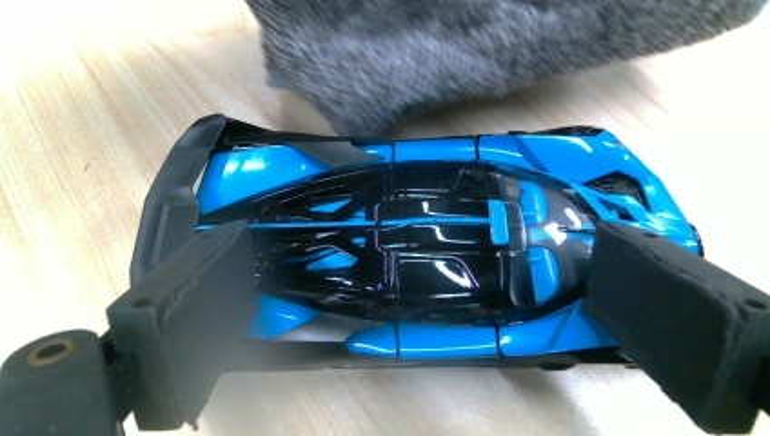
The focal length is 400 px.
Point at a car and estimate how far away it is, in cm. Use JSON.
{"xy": [424, 235], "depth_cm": 9.4}
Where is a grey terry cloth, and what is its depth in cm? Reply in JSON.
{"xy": [384, 59], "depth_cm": 12.2}
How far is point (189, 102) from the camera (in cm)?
15.6
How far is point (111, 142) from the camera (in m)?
0.150
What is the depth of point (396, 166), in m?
0.108
